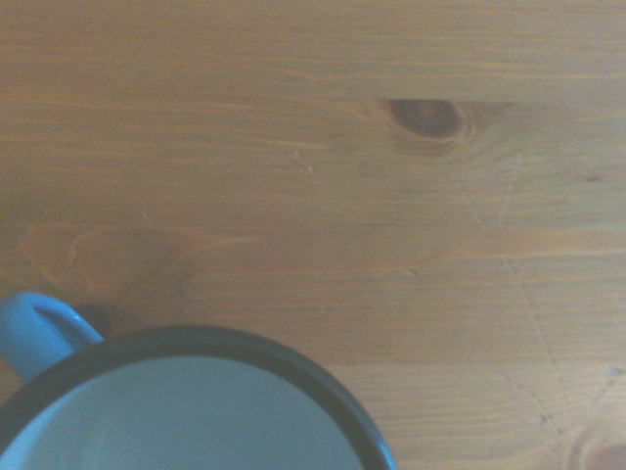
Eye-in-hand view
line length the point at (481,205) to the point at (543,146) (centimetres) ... 3.0
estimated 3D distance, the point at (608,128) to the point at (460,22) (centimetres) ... 6.4
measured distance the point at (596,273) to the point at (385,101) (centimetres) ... 9.2
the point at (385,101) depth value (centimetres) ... 20.3
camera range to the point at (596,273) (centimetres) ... 20.2
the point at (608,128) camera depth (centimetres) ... 20.9
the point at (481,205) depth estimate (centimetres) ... 20.2
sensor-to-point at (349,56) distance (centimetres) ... 20.4
